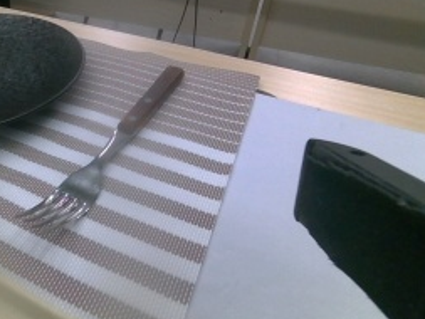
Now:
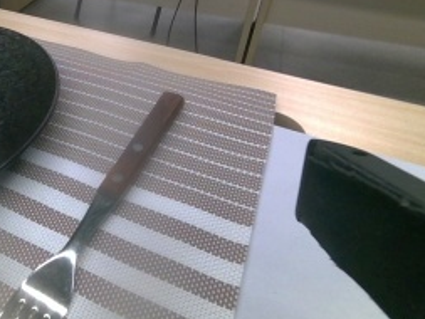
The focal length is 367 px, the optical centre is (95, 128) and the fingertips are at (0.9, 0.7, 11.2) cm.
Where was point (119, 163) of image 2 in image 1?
[133, 109]
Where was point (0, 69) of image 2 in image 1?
[34, 48]
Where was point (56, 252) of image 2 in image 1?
[85, 166]
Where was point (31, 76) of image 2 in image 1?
[61, 51]
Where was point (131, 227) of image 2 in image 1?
[143, 152]
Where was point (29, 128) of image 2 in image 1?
[61, 84]
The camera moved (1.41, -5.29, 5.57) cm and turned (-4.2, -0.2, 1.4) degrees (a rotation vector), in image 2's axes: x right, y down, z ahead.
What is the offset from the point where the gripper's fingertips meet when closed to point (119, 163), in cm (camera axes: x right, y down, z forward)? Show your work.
In image 1: (133, 109)
Lens distortion: small
With the camera's turn undone = (133, 109) rotated by (4.2, 0.2, -1.4) degrees = (134, 81)
Disparity in y = 81 − 163 = -82 px
Pixels from centre = 81 − 128 = -47 px
Depth = (focal length × move down − pixels from centre × move ahead) / disparity = (367 × (-5.29) − (-47) × 5.57) / (-82) = (-1941.43 − (-261.79)) / (-82) = -1679.64 / (-82) = 20.5 cm
Right of the camera = (x − centre x) × depth / focal length = (119 − 95) × 20.5 / 367 = 1.3 cm
Down from the camera = (y − centre y) × depth / focal length = (163 − 128) × 20.5 / 367 = 2.0 cm
Offset = (right, down, depth) − fingertips = (1.3, 2.0, 20.5) − (0.9, 0.7, 11.2) = (0.4, 1.3, 9.3) cm
Between the fingers? no
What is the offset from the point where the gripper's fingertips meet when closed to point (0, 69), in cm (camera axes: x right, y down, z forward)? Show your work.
In image 1: (34, 48)
Lens distortion: small
With the camera's turn undone = (34, 48) rotated by (4.2, 0.2, -1.4) degrees = (32, 21)
Disparity in y = 21 − 69 = -48 px
Pixels from centre = 21 − 128 = -107 px
Depth = (focal length × move down − pixels from centre × move ahead) / disparity = (367 × (-5.29) − (-107) × 5.57) / (-48) = (-1941.43 − (-595.99)) / (-48) = -1345.44 / (-48) = 28.0 cm
Right of the camera = (x − centre x) × depth / focal length = (0 − 95) × 28.0 / 367 = -7.2 cm
Down from the camera = (y − centre y) × depth / focal length = (69 − 128) × 28.0 / 367 = -4.5 cm
Offset = (right, down, depth) − fingertips = (-7.2, -4.5, 28.0) − (0.9, 0.7, 11.2) = (-8.1, -5.2, 16.8) cm
Between the fingers? no
